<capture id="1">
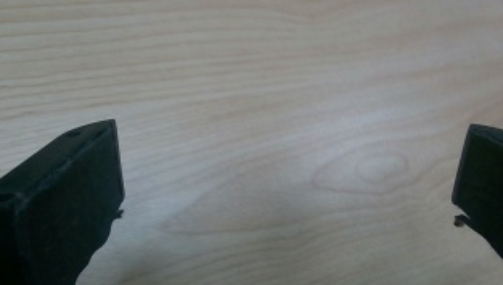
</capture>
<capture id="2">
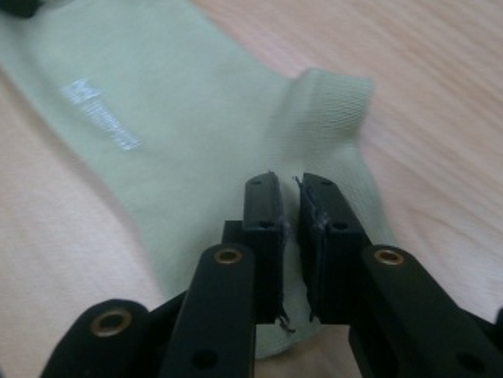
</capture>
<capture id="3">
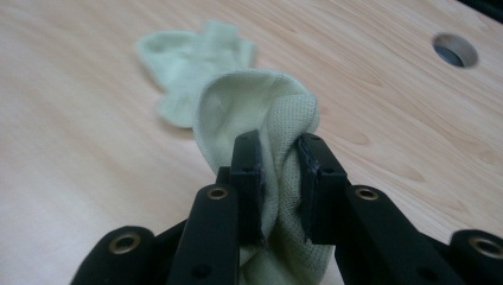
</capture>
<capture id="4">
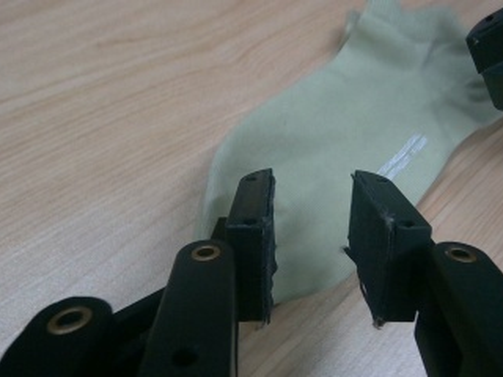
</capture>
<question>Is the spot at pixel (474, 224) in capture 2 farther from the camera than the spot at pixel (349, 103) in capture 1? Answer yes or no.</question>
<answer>No.</answer>
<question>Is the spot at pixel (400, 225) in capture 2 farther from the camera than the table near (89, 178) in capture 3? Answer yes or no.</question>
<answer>No.</answer>
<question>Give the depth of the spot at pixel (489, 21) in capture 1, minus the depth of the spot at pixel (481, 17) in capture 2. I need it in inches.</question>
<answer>3.2 in.</answer>
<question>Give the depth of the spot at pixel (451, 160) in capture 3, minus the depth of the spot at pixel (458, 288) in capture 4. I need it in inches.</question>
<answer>6.1 in.</answer>
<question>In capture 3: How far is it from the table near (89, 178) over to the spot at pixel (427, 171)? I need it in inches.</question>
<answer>10.0 in.</answer>
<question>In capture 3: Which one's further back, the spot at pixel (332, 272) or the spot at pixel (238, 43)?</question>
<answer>The spot at pixel (238, 43).</answer>
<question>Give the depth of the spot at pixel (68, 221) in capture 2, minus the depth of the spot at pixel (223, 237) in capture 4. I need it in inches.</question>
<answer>1.3 in.</answer>
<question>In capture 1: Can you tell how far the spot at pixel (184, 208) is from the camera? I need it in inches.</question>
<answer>4.9 in.</answer>
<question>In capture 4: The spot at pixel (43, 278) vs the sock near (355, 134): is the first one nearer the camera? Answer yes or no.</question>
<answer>Yes.</answer>
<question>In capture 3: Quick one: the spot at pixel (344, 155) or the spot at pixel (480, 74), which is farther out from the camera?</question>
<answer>The spot at pixel (480, 74).</answer>
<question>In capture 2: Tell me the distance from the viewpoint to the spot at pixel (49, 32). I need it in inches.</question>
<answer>5.6 in.</answer>
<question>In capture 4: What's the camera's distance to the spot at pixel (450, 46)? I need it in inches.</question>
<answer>7.2 in.</answer>
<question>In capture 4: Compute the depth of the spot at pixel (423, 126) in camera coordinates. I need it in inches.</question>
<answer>6.3 in.</answer>
